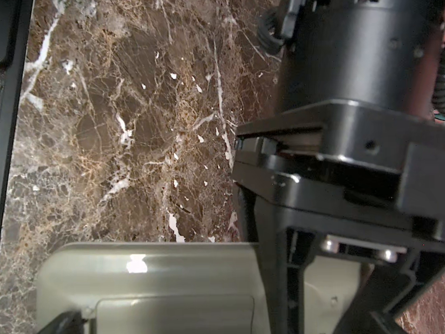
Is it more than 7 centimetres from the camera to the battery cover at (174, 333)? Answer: Yes.
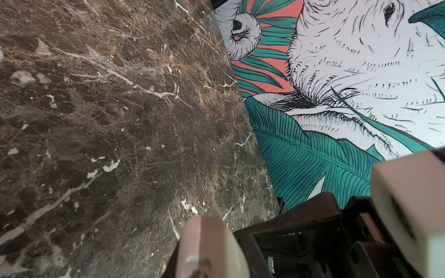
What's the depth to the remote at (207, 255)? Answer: 6.0 centimetres.
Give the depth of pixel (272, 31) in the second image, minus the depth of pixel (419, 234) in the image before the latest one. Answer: 64.0 centimetres.
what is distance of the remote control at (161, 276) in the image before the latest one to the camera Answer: 9.9 centimetres.
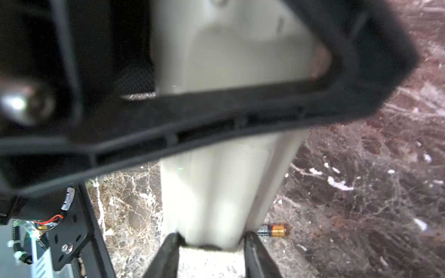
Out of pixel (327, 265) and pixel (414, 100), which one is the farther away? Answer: Pixel (414, 100).
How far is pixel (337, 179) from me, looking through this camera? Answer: 19.4 centimetres.
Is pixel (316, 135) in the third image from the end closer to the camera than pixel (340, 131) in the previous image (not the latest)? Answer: Yes.
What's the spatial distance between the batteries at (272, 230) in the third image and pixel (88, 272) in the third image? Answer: 25.4 centimetres.
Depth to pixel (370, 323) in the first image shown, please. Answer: 8.8 centimetres.
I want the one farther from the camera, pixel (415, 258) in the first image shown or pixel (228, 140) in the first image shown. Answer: Pixel (228, 140) in the first image shown.
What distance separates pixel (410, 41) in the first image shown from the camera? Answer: 8.9 centimetres.
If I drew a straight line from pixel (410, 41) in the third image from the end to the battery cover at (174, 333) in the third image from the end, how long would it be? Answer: 12.0 centimetres.
